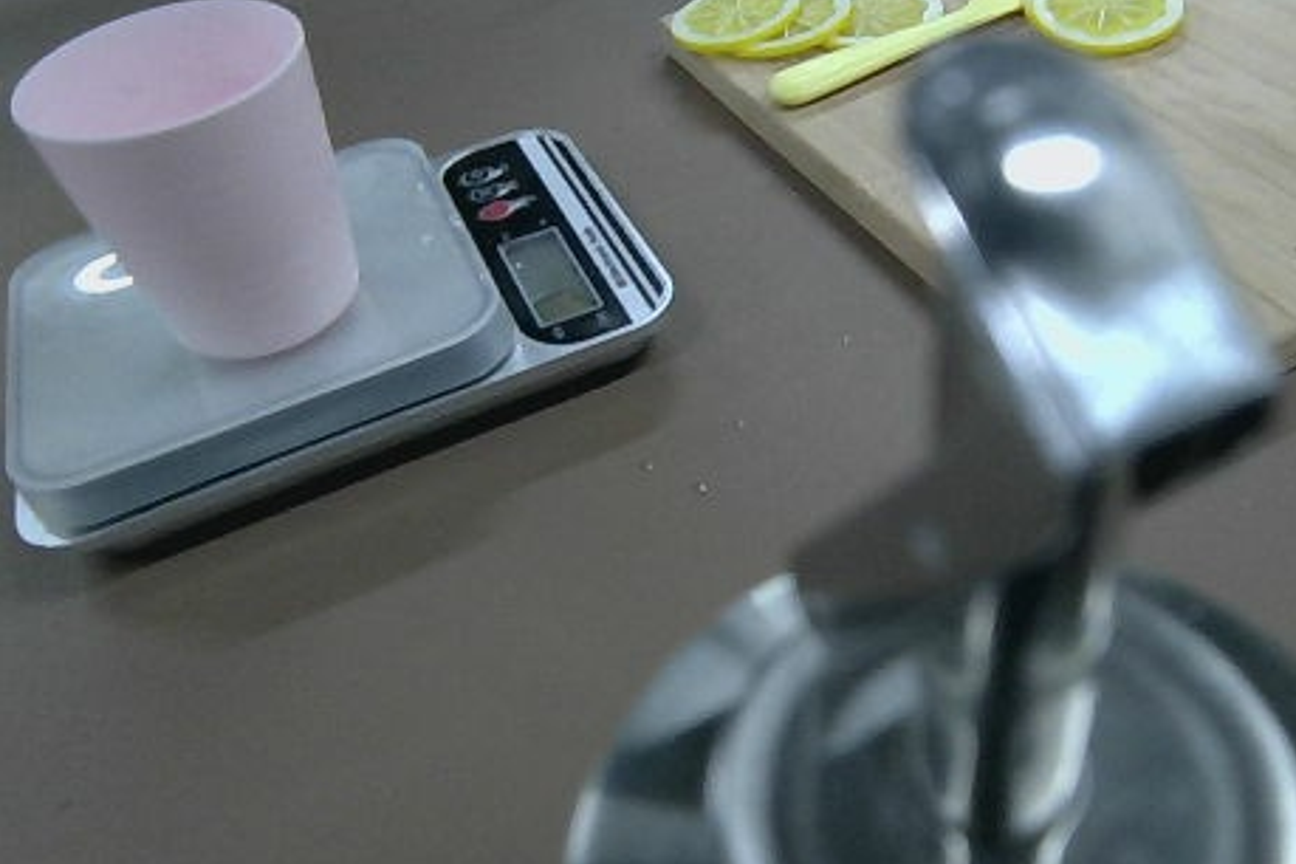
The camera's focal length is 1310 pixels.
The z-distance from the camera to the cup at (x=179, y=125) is 0.325 m.
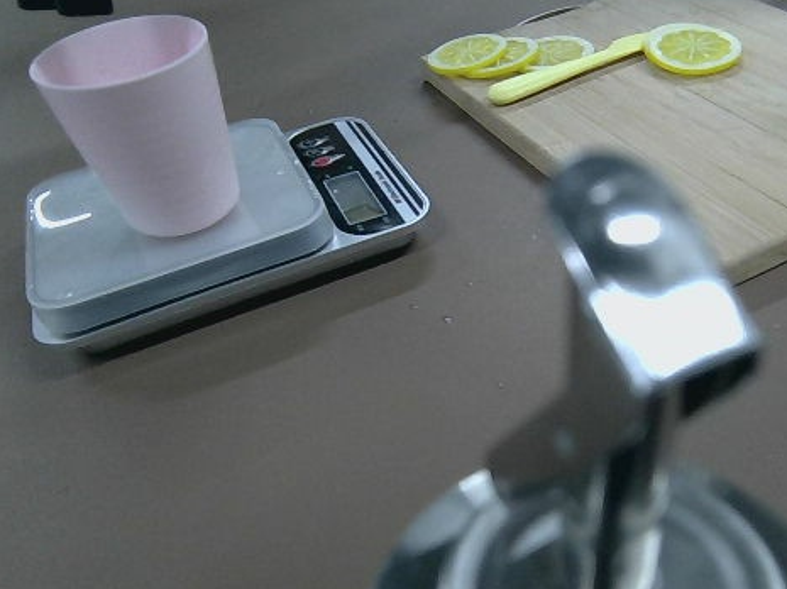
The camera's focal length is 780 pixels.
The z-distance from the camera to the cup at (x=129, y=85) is 0.320 m.
